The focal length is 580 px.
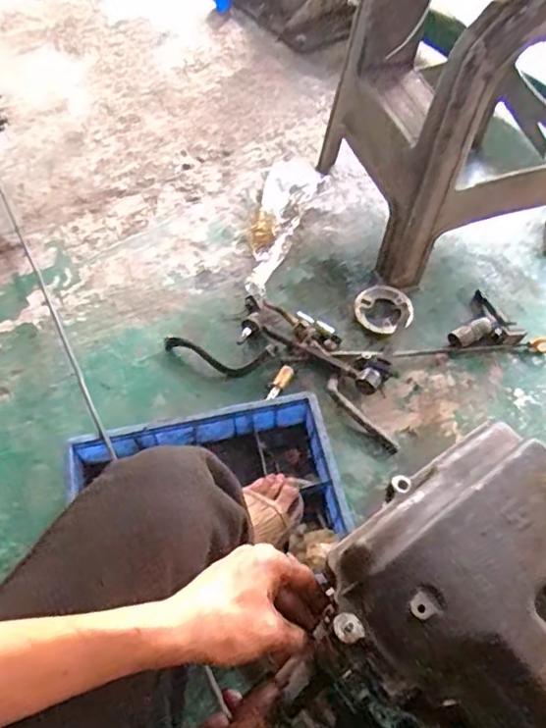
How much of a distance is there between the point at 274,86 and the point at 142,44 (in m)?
0.39

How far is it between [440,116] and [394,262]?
306mm

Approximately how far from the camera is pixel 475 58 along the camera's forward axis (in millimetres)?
903

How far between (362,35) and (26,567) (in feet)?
3.81

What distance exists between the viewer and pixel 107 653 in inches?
13.40

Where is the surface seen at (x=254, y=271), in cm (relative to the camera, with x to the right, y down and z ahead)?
(-3.9, -19.9, 124.9)

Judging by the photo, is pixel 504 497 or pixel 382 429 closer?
pixel 504 497

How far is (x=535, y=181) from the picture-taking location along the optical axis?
1138mm

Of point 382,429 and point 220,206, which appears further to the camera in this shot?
point 220,206

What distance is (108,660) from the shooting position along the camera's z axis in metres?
0.34

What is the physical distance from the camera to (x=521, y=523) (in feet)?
1.30

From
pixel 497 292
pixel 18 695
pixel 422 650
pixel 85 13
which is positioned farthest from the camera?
pixel 85 13

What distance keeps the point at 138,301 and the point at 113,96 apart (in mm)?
659

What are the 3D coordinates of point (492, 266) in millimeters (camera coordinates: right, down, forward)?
(490, -218, 1302)

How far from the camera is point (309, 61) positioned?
1643 millimetres

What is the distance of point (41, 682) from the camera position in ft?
1.08

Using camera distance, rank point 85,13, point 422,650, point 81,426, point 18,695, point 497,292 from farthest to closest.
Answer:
point 85,13 > point 497,292 > point 81,426 > point 422,650 > point 18,695

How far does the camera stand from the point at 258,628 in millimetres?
368

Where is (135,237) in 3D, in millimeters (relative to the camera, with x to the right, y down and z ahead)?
(-305, -279, 1288)

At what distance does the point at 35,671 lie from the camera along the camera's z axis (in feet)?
1.07

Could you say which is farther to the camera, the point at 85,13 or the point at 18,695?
the point at 85,13

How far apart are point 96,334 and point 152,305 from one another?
0.13 m

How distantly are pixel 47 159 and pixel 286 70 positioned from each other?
2.374 ft
